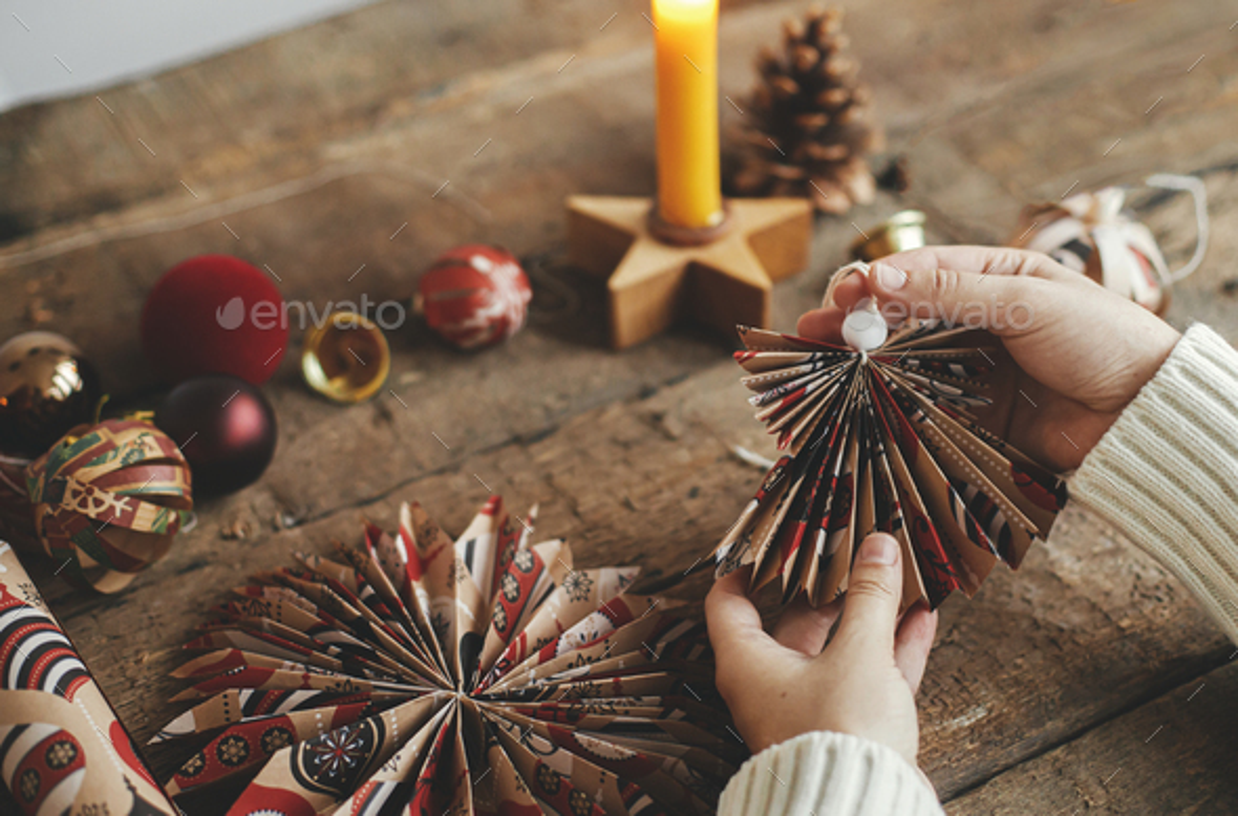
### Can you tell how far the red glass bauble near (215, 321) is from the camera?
approximately 21.5 in

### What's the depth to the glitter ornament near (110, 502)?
approximately 18.5 in

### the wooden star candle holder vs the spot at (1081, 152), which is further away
the spot at (1081, 152)

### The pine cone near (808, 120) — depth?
approximately 26.1 in

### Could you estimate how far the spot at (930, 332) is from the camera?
approximately 18.1 in

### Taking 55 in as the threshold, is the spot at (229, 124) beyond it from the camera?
no

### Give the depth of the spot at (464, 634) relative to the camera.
approximately 18.1 in

